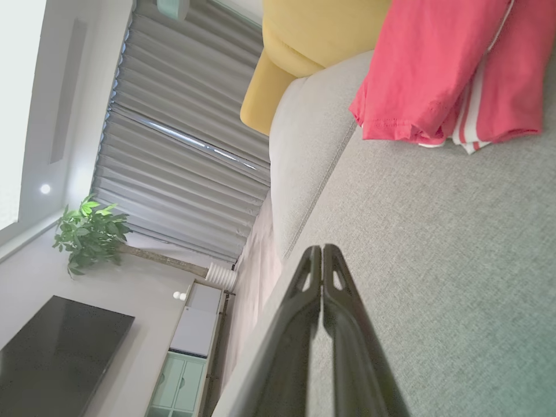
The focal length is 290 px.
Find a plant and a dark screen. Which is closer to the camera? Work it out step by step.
Plant: at (90, 234), depth ≈ 285.2 cm
Dark screen: at (40, 348), depth ≈ 206.1 cm
Compare the depths: 206.1 < 285.2
Answer: dark screen
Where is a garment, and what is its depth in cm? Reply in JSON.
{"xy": [451, 69], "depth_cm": 15.8}
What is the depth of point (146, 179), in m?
3.595
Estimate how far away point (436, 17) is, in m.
0.182
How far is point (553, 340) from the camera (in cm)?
11.0
